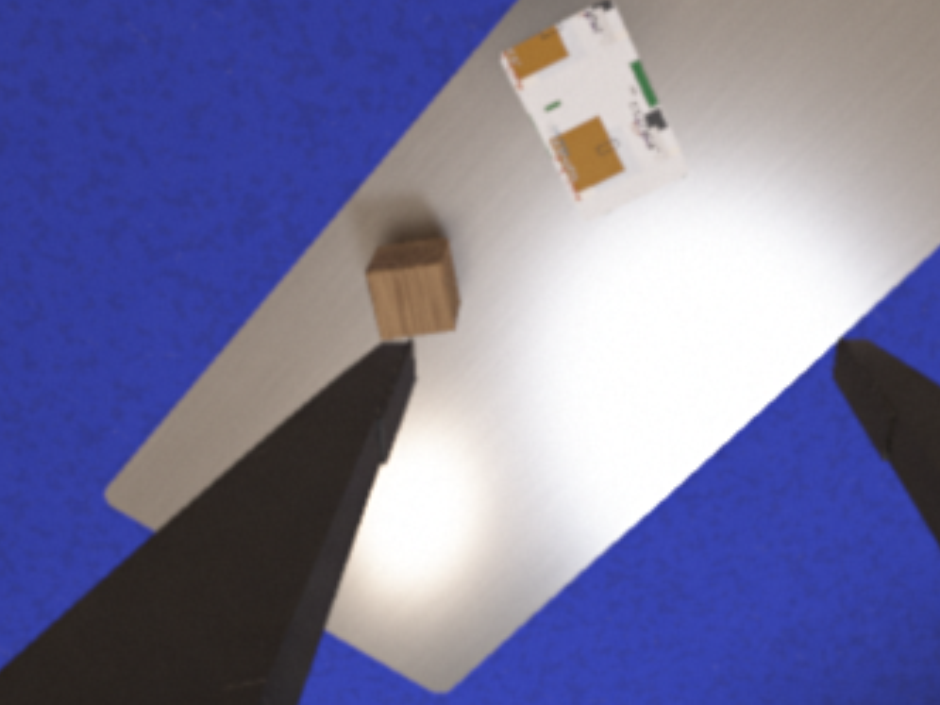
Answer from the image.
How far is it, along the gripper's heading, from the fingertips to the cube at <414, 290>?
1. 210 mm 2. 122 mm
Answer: 1. 210 mm
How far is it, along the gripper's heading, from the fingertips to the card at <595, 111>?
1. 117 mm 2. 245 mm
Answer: 2. 245 mm
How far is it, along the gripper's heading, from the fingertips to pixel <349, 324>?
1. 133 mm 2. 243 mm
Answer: 2. 243 mm
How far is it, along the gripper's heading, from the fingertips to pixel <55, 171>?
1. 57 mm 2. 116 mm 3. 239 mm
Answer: 3. 239 mm
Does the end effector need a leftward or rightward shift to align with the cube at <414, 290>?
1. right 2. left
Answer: 2. left
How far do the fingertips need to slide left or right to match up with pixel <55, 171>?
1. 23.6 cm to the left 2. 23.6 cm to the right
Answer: 1. 23.6 cm to the left
